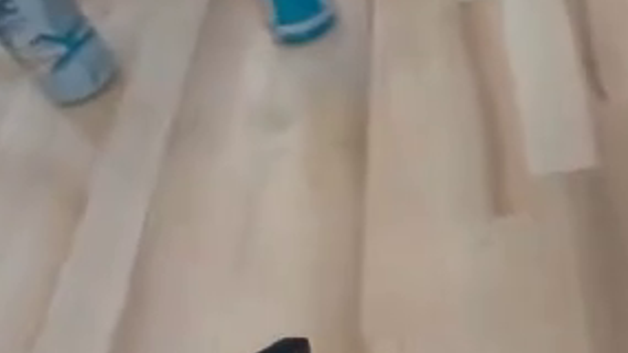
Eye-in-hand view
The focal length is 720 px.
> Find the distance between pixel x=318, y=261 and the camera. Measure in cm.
40 cm.
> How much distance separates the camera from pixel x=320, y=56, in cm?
Its depth is about 52 cm.
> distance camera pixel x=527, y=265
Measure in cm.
Somewhere near 35 cm.
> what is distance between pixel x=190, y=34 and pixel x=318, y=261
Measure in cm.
About 26 cm apart.
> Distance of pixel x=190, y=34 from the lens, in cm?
Pixel x=190, y=34 sits about 59 cm away.
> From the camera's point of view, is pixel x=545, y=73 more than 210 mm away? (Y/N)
Y.
